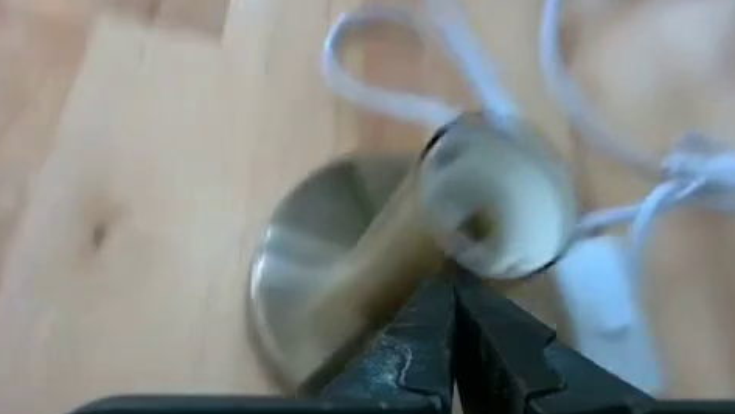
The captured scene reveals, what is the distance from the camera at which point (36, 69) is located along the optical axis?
0.596ft

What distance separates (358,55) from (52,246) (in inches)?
5.48

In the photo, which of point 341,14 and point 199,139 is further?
point 341,14

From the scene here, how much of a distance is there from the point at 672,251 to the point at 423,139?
0.134 meters

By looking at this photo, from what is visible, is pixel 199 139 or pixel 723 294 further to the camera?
pixel 723 294

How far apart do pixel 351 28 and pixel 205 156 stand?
0.096 meters

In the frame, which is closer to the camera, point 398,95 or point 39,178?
point 39,178

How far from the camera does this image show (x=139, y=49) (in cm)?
19.7

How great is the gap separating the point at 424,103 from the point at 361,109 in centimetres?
3.1

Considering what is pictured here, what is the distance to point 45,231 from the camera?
0.523ft

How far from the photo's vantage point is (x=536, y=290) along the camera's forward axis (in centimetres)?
19.8

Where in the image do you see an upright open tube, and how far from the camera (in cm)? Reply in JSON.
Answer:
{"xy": [501, 206], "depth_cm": 11.7}

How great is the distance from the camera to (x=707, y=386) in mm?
203

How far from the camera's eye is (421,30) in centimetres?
24.8

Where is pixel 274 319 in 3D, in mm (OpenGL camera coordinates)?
(-29, -35, -160)

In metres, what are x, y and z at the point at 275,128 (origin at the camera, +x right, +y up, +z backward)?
(-0.035, 0.030, -0.198)

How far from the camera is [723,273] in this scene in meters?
0.235

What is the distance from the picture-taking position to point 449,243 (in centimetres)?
11.6
